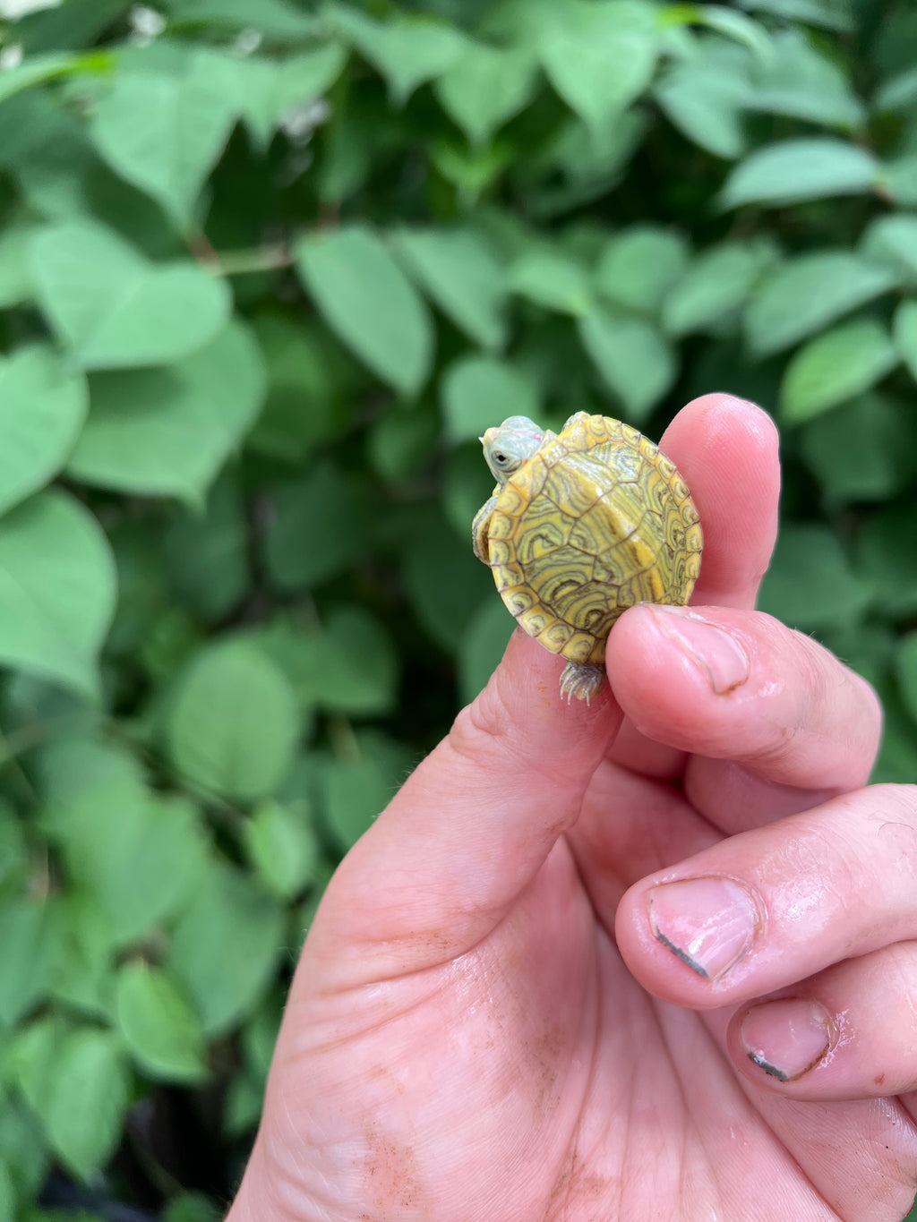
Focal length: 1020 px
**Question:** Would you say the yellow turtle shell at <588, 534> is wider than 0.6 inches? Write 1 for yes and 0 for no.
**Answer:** 1

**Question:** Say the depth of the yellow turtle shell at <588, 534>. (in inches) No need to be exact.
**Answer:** 5 inches

